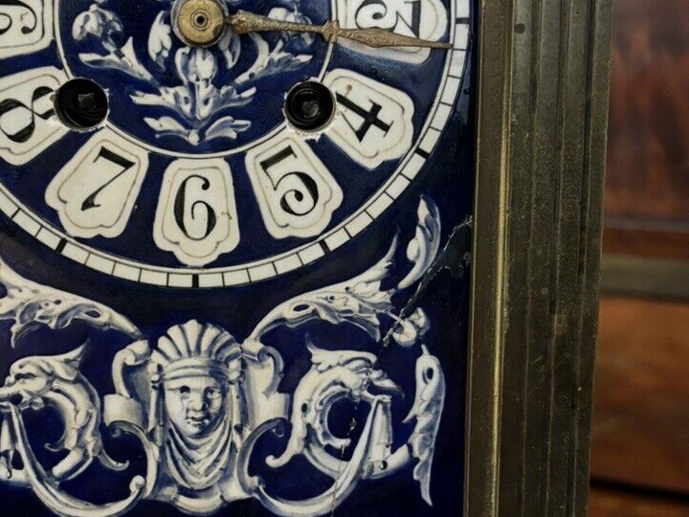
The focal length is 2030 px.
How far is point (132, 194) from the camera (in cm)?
49.3
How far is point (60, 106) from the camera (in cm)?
49.0
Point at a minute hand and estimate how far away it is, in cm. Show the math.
Location: (328, 32)
Edge pixels: (228, 21), (450, 46)
Span in pixels = √((450 − 228)² + (46 − 21)²) = 223 px
True span ≈ 5.4 cm
Depth = focal length × true span / span in pixels = 2030 × 5.4 / 223 = 49.2 cm
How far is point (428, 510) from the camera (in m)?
0.507
